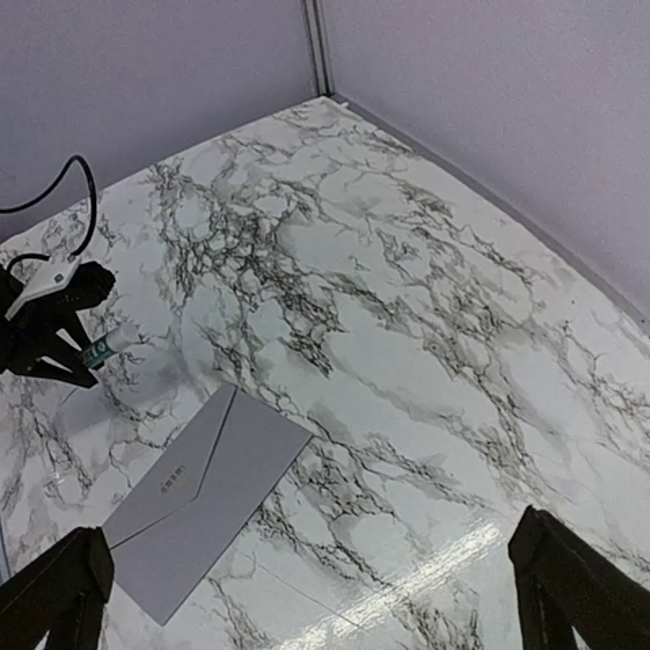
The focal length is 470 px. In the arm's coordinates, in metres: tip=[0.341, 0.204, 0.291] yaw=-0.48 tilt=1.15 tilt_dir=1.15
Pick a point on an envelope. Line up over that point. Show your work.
Envelope: at (175, 524)
Where the gripper would land: (350, 619)
Offset right in the picture ≈ -0.149 m
Offset up in the picture ≈ 0.083 m
Picture right, in the arm's axes = (cos(yaw), sin(yaw)) = (cos(-0.48), sin(-0.48)) = (0.887, -0.462)
Picture up, in the arm's axes = (-sin(yaw), cos(yaw)) = (0.462, 0.887)
Move = offset right * picture right + offset up * picture up = -0.149 * (0.887, -0.462) + 0.083 * (0.462, 0.887) = (-0.094, 0.142) m
Goal = tip + move = (0.341, 0.204) + (-0.094, 0.142) = (0.247, 0.346) m
Distance to move = sqrt((-0.094)^2 + 0.142^2) = 0.170 m
Lined up to begin with (within 0.02 m)? 0.170 >= 0.02, so no
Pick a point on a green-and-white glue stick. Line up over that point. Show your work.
Green-and-white glue stick: at (90, 359)
Where the gripper would land: (350, 619)
Offset right in the picture ≈ -0.217 m
Offset up in the picture ≈ 0.207 m
Picture right, in the arm's axes = (cos(yaw), sin(yaw)) = (cos(-0.48), sin(-0.48)) = (0.887, -0.462)
Picture up, in the arm's axes = (-sin(yaw), cos(yaw)) = (0.462, 0.887)
Move = offset right * picture right + offset up * picture up = -0.217 * (0.887, -0.462) + 0.207 * (0.462, 0.887) = (-0.097, 0.284) m
Goal = tip + move = (0.341, 0.204) + (-0.097, 0.284) = (0.244, 0.488) m
Distance to move = sqrt((-0.097)^2 + 0.284^2) = 0.300 m
Lined up to begin with (within 0.02 m)? 0.300 >= 0.02, so no
